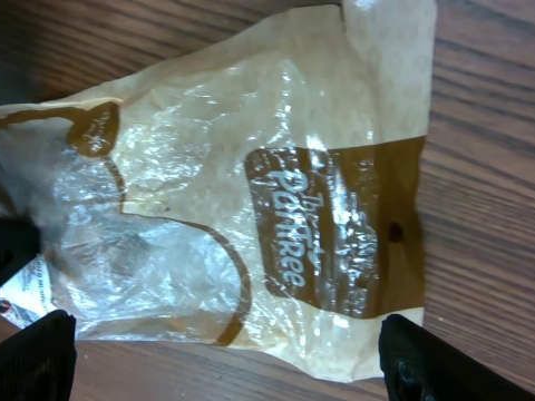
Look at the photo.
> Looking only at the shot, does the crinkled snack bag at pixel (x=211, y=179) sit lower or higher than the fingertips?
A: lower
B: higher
B
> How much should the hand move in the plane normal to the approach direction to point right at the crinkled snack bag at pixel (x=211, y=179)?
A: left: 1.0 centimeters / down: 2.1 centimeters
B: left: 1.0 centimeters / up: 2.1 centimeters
B
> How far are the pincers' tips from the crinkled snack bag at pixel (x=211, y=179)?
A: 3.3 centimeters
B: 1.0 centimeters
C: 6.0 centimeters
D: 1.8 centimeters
C
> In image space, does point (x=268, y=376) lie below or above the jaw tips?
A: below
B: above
A
